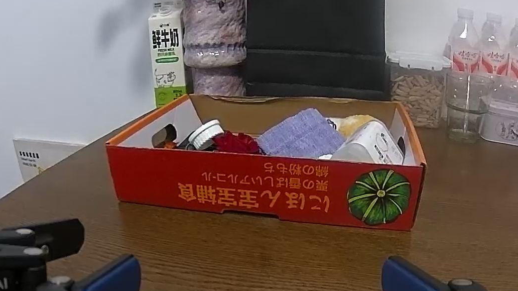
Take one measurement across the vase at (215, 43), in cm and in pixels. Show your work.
Real size ≈ 12.1 cm
Edge pixels: (183, 45), (245, 43)
Size in the image = √((245 − 183)² + (45 − 43)²) = 62 px
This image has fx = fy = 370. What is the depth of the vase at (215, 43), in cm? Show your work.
Distance = focal length × real size / size in the image = 370 × 12.1 / 62 = 72.2 cm
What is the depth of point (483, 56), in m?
0.58
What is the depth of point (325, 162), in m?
0.32
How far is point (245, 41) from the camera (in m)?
0.70
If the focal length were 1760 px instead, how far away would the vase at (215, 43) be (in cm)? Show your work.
Distance = focal length × real size / size in the image = 1760 × 12.1 / 62 = 343.5 cm
